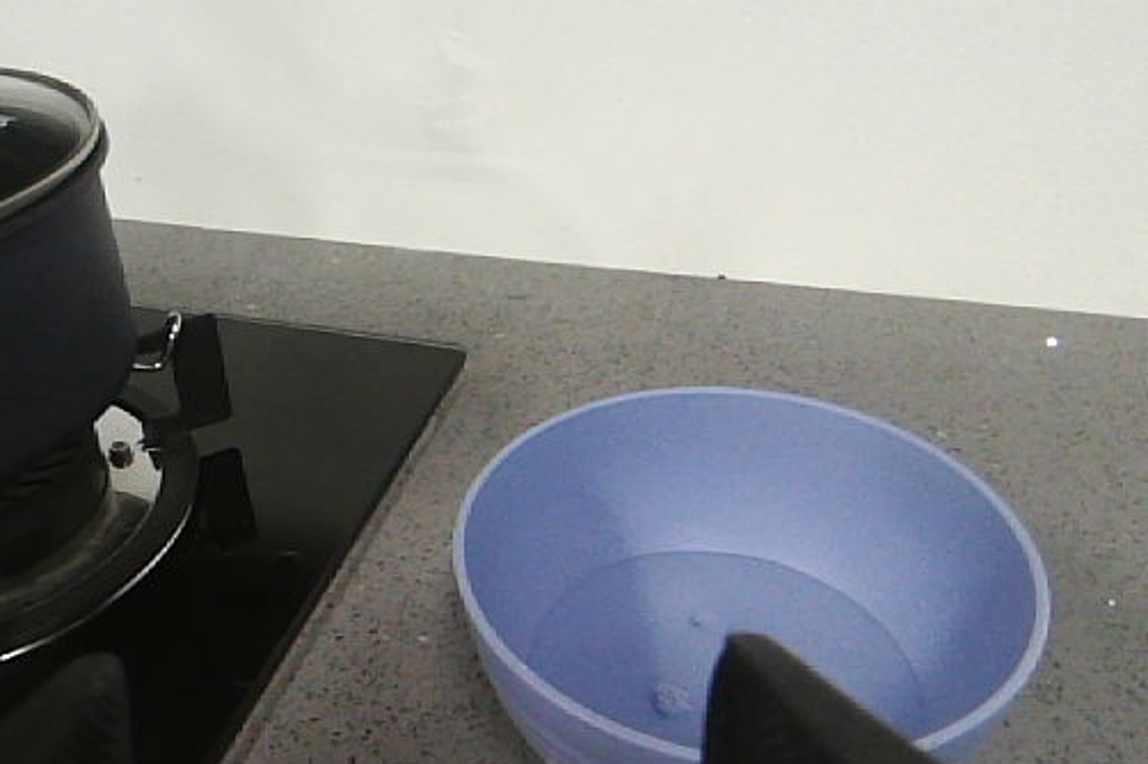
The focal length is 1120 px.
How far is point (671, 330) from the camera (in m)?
0.54
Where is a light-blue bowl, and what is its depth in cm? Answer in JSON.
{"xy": [652, 524], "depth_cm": 37.3}
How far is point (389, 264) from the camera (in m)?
0.61
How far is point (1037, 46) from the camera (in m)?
0.48
